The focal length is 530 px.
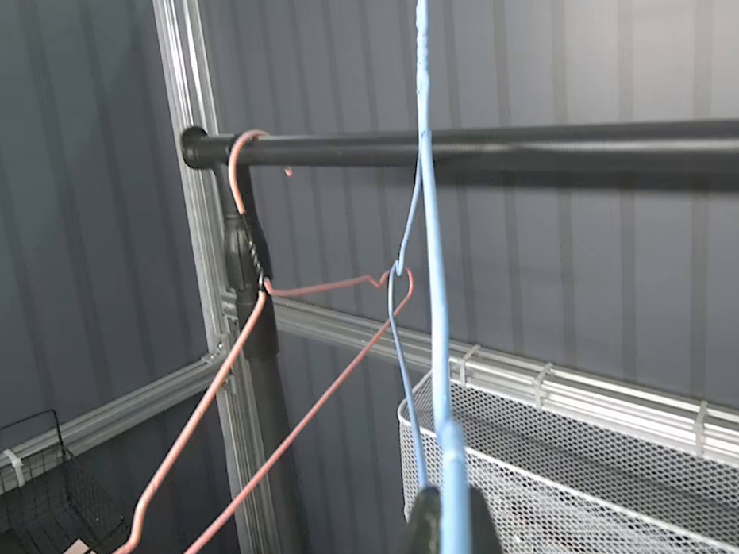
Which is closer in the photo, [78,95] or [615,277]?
[615,277]

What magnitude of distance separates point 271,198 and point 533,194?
0.397m

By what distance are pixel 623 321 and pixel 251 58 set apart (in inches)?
21.24

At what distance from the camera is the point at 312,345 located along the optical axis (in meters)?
0.780

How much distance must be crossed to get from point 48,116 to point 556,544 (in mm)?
685

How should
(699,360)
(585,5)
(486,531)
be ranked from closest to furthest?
1. (486,531)
2. (585,5)
3. (699,360)

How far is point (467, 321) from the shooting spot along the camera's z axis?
0.578m

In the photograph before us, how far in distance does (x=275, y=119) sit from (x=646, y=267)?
1.582 ft

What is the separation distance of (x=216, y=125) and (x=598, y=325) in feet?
1.904

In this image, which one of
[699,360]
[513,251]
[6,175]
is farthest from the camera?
[6,175]

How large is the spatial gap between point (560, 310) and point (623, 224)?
105mm

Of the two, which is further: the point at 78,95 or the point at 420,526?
the point at 78,95

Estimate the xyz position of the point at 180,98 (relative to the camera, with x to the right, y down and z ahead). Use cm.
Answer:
(-24.9, -22.9, 75.7)

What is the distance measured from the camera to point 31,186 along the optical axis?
0.675m

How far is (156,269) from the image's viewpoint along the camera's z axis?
31.36 inches

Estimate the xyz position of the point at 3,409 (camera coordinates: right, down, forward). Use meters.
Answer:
(-0.402, 0.132, 0.699)

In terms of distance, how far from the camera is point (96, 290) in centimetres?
74.6

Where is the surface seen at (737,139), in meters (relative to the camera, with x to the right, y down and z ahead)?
(0.142, -0.049, 0.182)

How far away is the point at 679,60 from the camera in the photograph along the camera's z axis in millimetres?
358

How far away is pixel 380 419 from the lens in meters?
0.724

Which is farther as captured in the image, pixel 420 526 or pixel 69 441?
pixel 69 441

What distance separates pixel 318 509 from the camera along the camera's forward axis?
0.884m

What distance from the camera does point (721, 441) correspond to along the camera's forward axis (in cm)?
40.4
